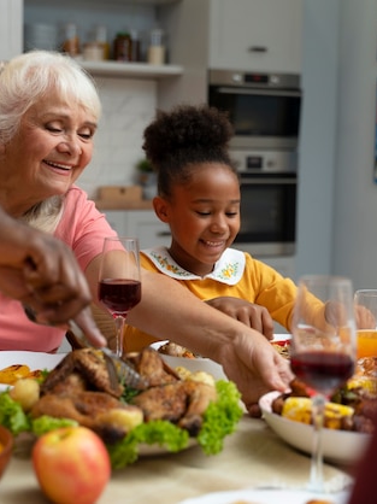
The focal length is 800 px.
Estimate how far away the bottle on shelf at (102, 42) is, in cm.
461.7
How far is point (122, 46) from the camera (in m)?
4.672
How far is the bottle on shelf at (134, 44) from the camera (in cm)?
473.0
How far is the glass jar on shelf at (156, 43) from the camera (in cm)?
475.4
